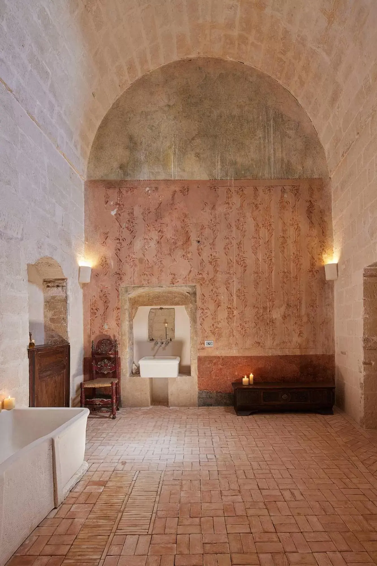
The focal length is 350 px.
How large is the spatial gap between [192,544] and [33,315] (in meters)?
4.04

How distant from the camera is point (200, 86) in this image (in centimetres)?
628

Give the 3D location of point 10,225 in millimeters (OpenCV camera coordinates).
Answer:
(-1947, -625, 3807)

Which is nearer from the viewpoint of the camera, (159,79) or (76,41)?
(76,41)

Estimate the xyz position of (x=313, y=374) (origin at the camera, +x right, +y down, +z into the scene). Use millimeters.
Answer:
(2174, 1586, 6062)

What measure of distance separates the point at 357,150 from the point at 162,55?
3.71 metres

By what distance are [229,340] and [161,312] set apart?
1.51 m

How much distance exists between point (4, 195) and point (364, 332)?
16.1ft

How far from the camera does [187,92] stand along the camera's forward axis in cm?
629

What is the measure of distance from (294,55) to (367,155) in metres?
2.26

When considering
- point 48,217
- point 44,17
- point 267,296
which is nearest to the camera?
point 44,17

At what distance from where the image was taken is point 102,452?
166 inches

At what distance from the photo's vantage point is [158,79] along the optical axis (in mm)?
6309

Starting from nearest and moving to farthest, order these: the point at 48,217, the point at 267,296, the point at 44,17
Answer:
the point at 44,17 < the point at 48,217 < the point at 267,296

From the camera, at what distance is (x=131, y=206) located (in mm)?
6250

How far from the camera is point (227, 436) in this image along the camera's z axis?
4703 mm

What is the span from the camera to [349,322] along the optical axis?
5.46m

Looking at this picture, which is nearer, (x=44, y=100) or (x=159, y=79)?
(x=44, y=100)

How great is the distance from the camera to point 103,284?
6223 mm

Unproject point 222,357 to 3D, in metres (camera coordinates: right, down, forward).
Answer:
(0.60, 1.31, 6.11)

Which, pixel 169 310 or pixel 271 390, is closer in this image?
pixel 271 390

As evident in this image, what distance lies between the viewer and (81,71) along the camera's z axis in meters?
5.05

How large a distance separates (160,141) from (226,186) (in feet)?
4.79
